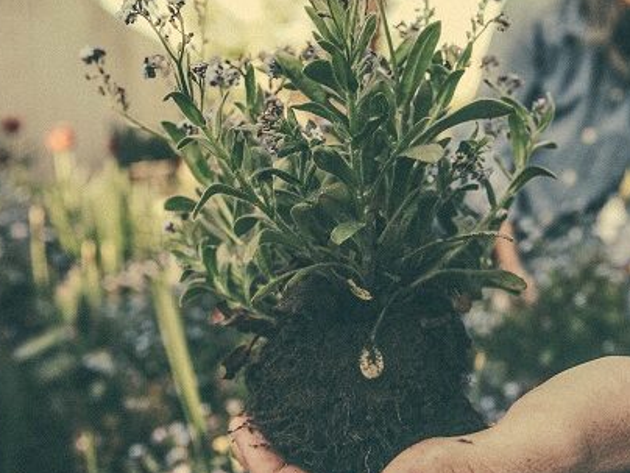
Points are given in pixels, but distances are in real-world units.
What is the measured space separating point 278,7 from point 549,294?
2.14 meters

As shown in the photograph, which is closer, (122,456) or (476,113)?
(476,113)

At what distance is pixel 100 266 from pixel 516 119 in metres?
2.87

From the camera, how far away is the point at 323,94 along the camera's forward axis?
3.14 feet

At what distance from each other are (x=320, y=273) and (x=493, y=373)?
1.33m

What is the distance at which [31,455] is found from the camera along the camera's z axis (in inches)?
83.4

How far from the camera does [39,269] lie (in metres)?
3.06

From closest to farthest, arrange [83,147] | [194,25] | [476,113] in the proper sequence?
1. [476,113]
2. [194,25]
3. [83,147]

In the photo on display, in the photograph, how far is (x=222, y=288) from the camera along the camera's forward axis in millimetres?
1070

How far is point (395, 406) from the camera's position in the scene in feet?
3.24

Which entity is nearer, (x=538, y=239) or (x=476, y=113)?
(x=476, y=113)

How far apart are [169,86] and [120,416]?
151cm

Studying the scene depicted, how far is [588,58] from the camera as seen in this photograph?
2.60m

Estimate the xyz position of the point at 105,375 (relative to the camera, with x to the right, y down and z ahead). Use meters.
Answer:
(-0.61, 0.41, 2.53)

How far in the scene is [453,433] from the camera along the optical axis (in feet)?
3.32

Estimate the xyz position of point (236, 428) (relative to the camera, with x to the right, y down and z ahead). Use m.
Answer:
(-0.10, 0.25, 1.10)

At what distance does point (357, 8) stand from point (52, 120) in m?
7.22

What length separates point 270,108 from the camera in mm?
924

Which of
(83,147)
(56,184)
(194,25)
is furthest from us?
(83,147)

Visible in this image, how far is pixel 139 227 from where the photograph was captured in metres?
4.12

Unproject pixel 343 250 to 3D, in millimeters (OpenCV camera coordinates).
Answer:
(34, 16, 984)

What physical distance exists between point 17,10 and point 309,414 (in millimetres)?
6919
